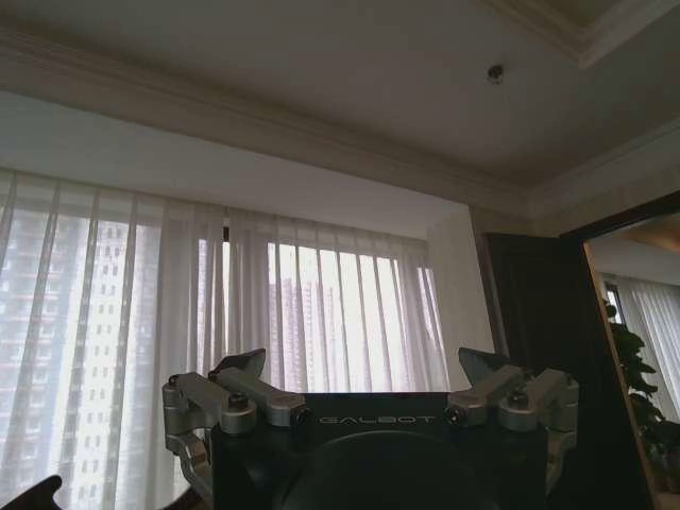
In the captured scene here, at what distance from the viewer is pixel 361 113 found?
84.22 inches

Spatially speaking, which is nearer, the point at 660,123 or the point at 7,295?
the point at 7,295

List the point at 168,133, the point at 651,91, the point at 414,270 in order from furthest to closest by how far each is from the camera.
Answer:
the point at 414,270 → the point at 651,91 → the point at 168,133

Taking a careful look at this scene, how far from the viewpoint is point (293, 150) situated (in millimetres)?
2090

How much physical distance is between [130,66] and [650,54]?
223.5 centimetres

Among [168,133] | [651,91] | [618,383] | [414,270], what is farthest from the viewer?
[414,270]

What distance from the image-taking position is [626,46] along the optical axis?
1779 millimetres

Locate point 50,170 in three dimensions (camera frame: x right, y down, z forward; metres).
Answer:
(-1.446, -0.438, 2.064)

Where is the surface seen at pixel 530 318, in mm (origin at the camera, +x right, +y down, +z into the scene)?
(1114, 350, 2457)

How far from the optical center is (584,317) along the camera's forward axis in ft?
8.614

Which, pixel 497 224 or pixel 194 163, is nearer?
pixel 194 163

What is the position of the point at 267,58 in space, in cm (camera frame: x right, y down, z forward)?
(-31.1, -83.7, 174.6)

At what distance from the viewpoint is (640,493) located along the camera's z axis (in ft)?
7.741

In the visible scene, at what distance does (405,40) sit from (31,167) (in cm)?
186.2

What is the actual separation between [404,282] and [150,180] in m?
2.044

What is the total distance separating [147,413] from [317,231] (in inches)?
63.90

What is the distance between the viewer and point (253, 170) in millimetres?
2149

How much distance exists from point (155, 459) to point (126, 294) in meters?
0.873

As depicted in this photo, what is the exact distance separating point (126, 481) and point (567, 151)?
121.57 inches

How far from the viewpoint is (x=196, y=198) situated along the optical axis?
244.9 centimetres

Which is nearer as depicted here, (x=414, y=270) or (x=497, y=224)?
(x=497, y=224)

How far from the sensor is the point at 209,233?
8.710 ft

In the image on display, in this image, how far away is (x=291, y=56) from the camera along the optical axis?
1747 millimetres
